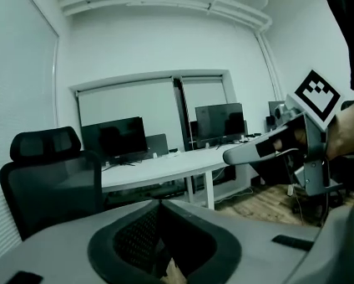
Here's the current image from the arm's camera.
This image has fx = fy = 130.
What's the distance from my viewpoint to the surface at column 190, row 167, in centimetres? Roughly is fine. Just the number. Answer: 95
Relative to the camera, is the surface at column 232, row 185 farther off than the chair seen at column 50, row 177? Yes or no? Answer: Yes
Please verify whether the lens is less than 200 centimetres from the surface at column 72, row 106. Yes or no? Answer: Yes
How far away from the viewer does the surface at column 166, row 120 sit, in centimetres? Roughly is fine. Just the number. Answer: 176
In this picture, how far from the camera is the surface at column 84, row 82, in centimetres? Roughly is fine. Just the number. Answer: 127
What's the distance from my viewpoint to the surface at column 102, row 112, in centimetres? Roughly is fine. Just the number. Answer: 151
